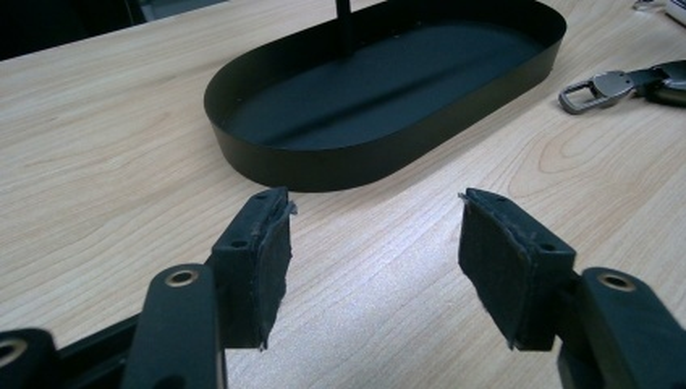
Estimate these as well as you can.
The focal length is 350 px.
The tray at (340, 166) is at a depth of 18.7 centimeters.
The clasp at (594, 88) lies at roughly 23.7 centimeters from the camera.
Between the spot at pixel (264, 359) and the clasp at (594, 88), the distance is 26.3 centimeters.
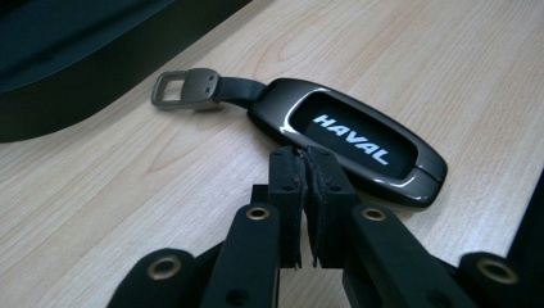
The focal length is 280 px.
The fob at (349, 139) is at a depth of 11.9 centimeters.
The spot at pixel (17, 78) lies at roughly 17.1 centimeters from the camera.
Between the spot at pixel (200, 149) and the fob at (349, 139), the distance is 7.1 centimeters.
